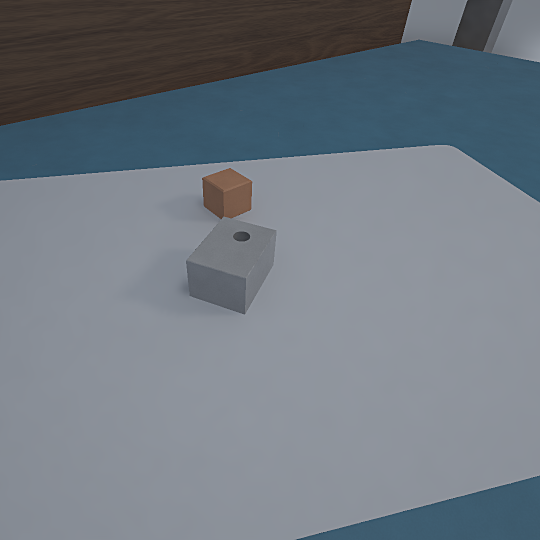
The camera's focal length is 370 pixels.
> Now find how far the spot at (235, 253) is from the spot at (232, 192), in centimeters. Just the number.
10
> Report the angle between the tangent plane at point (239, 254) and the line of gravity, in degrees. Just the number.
90
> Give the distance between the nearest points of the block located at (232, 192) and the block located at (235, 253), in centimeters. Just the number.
4
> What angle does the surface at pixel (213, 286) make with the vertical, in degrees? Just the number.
0
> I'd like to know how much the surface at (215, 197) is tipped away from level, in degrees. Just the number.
90
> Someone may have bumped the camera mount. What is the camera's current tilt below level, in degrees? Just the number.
41
